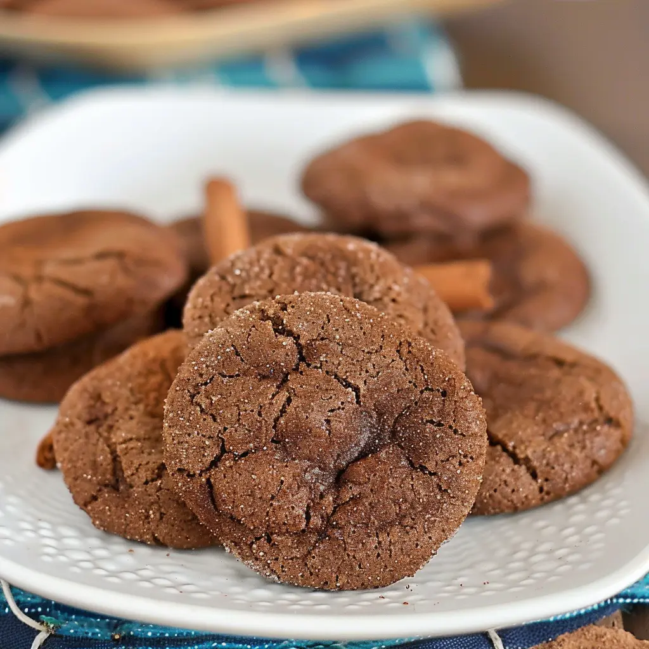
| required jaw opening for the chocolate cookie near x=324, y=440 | 6.8 centimeters |
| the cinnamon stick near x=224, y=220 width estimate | 1.3 centimeters |
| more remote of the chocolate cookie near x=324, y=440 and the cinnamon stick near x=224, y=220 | the cinnamon stick |
